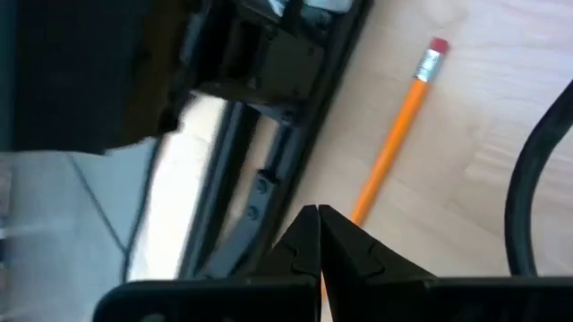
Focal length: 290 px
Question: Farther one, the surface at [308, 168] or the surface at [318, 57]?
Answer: the surface at [308, 168]

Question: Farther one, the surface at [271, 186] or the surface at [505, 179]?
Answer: the surface at [271, 186]

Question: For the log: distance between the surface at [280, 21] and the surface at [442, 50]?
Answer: 7.8 cm

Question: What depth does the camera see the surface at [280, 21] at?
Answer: 11.8 cm

